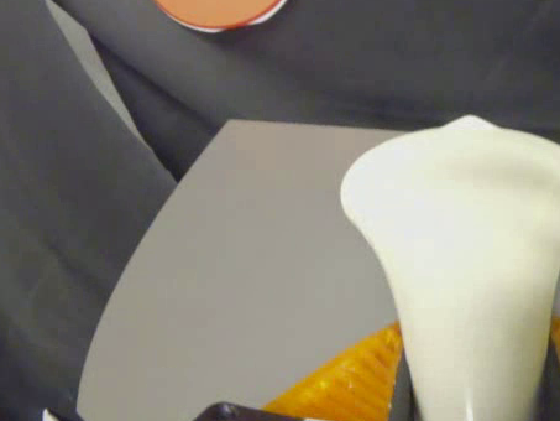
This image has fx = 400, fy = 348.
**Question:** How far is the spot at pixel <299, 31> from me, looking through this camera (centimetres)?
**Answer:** 40.5 centimeters

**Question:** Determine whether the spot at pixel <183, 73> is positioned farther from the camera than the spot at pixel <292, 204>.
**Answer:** Yes

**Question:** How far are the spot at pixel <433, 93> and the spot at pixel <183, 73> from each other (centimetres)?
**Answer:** 38.2 centimeters

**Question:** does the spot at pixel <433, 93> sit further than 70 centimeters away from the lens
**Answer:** No

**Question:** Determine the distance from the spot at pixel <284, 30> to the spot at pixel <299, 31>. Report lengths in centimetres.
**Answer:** 2.0 centimeters

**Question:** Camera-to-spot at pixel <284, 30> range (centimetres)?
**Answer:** 41.4 centimeters

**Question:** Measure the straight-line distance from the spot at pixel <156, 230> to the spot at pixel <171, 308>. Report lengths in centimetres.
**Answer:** 8.1 centimeters

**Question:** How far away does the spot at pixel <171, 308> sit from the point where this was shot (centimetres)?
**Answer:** 25.8 centimeters

